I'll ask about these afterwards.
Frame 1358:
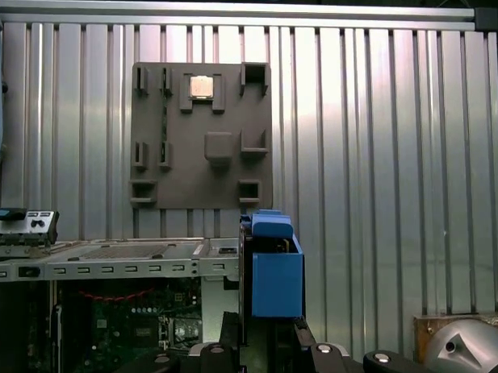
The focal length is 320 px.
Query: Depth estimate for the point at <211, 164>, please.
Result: Approximately 470 millimetres
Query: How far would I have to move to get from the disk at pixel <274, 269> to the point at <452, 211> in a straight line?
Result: Approximately 482 millimetres
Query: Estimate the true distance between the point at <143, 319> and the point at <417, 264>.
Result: Approximately 416 millimetres
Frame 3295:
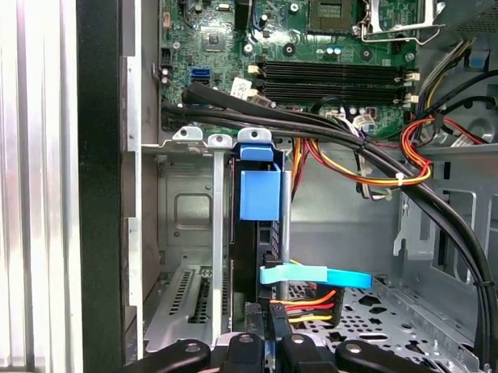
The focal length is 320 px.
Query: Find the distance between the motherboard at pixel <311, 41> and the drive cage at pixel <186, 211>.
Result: Approximately 203 millimetres
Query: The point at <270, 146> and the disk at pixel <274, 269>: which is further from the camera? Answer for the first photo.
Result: The point at <270, 146>
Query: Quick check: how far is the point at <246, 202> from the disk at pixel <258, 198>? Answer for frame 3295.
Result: Approximately 7 millimetres
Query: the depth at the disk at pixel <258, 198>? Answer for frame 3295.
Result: Approximately 167 millimetres
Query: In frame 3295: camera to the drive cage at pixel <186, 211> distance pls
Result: Approximately 319 millimetres
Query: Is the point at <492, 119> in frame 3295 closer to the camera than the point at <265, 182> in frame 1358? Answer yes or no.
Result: Yes
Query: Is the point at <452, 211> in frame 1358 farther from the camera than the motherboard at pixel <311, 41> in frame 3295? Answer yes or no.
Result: Yes
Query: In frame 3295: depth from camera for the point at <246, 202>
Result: Approximately 167 millimetres
